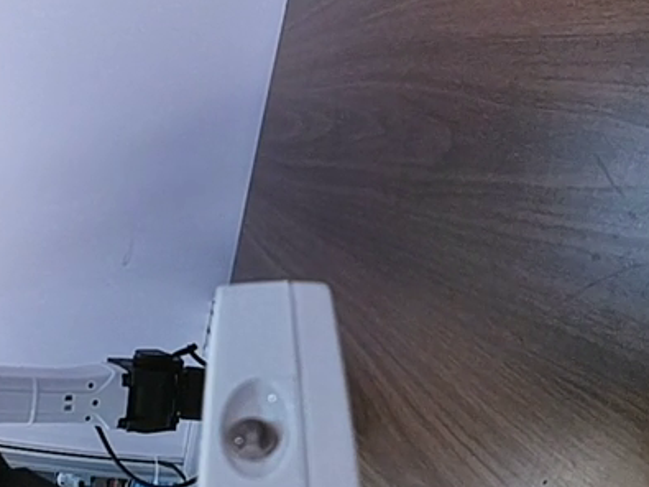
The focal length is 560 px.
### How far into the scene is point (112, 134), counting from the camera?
about 0.701 metres

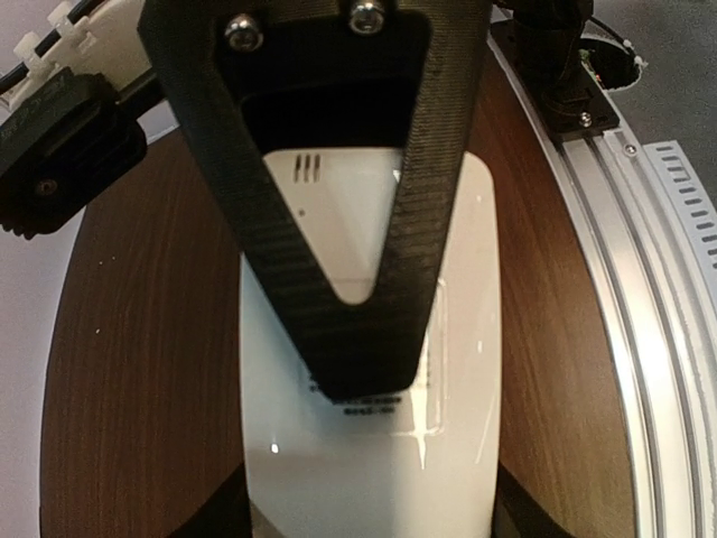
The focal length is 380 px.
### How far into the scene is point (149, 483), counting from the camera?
about 0.292 metres

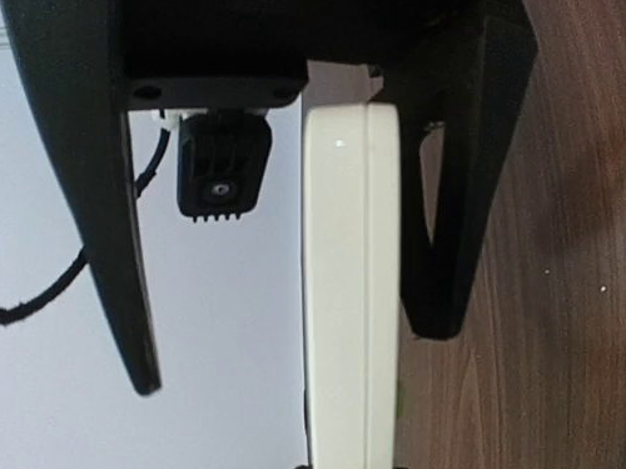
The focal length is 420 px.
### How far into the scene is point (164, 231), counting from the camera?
about 0.687 metres

